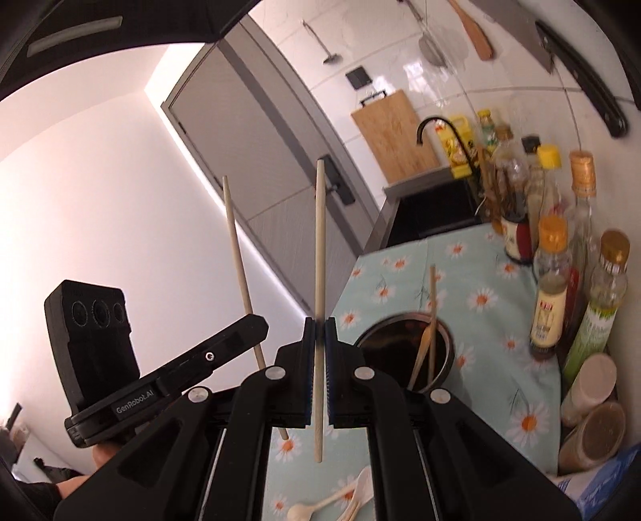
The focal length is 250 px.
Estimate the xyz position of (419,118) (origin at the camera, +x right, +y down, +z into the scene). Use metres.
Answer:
(0.418, -0.606, 0.816)

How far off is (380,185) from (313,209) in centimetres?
41.8

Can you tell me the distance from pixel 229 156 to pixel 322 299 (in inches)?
57.96

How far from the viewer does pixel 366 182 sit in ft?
3.666

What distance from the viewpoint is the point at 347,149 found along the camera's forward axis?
3.428 feet

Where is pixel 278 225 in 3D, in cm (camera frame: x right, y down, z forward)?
(-25.0, -25.3, 152.1)

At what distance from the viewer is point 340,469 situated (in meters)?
0.262

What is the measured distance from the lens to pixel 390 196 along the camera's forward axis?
1078mm

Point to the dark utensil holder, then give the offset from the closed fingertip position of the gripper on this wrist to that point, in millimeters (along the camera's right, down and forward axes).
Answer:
(445, 345), offset (112, 34, 60)

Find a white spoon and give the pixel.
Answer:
[361, 497]

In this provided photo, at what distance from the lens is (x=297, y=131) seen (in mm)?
1080

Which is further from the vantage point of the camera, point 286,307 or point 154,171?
point 286,307

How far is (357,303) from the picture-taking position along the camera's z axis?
58.1cm

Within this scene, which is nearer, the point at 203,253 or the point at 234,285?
the point at 203,253

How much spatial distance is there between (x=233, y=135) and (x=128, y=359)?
4.568ft

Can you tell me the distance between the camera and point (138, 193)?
3.786 feet

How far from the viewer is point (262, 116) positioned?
108.9cm

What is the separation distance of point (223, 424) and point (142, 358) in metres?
1.424
